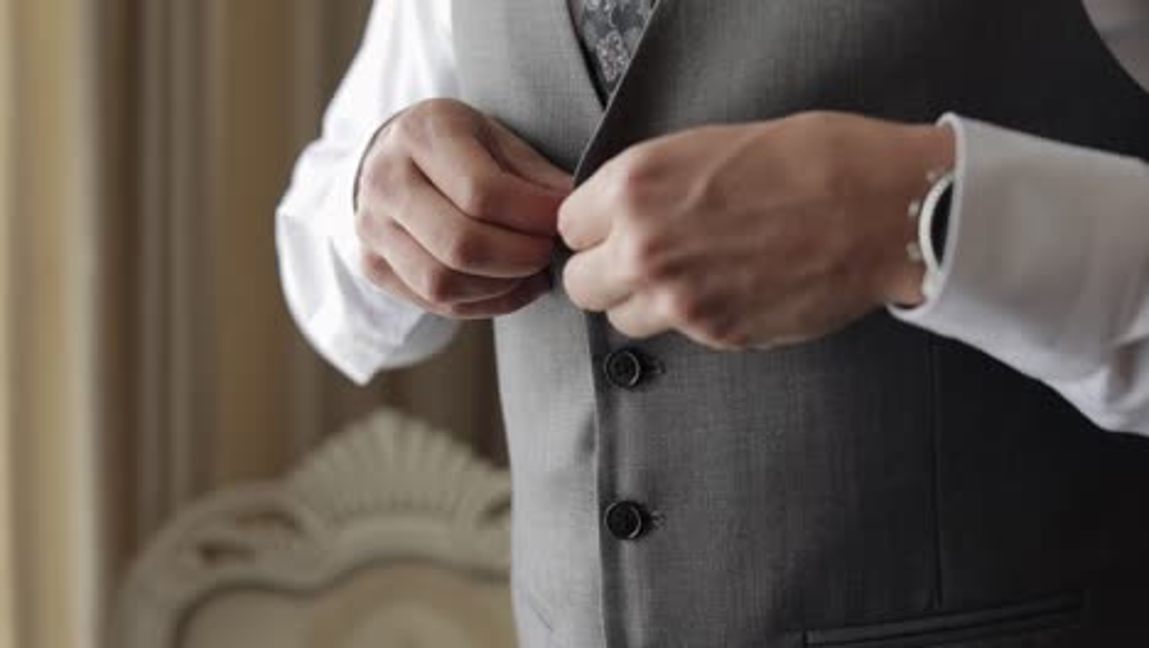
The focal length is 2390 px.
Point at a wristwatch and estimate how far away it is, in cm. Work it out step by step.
Pixel: (931, 229)
Opposite edges: (926, 298), (939, 173)
Apparent size = √((939 − 926)² + (298 − 173)²) = 126 px
Actual size ≈ 4.3 cm
Depth = focal length × actual size / apparent size = 2390 × 4.3 / 126 = 81.6 cm
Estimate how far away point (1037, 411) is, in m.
0.915
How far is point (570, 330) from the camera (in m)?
0.961
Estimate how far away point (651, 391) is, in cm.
91.9
